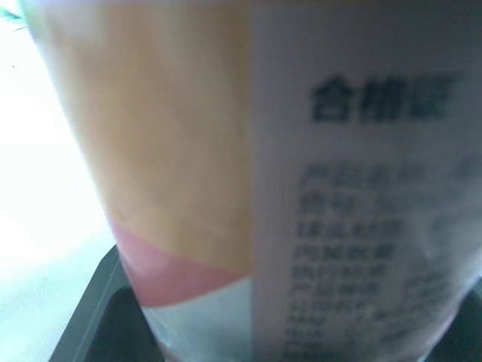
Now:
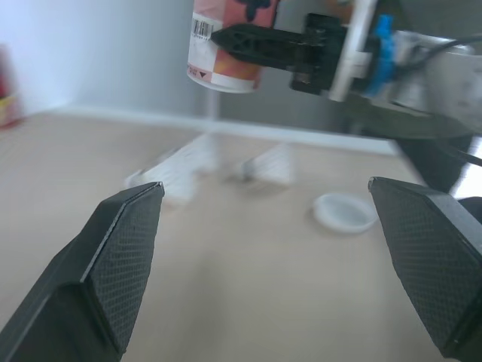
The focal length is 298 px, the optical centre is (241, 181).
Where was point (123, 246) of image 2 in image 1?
on the gripper
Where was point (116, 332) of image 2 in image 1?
on the gripper
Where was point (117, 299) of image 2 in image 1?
on the gripper
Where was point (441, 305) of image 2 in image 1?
on the gripper
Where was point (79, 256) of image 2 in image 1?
on the gripper
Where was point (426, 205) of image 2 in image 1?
on the gripper
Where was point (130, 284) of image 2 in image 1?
on the gripper
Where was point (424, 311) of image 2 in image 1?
on the gripper
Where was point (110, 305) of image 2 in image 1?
on the gripper
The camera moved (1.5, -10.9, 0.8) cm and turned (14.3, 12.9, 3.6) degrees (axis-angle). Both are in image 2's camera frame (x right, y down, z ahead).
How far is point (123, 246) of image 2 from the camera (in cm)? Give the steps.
Match in image 1: it moves with the camera, so can't triangulate
Depth by eye ≈ 6.8 cm
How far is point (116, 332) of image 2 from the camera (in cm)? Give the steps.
Match in image 1: it moves with the camera, so can't triangulate
Depth by eye ≈ 6.3 cm
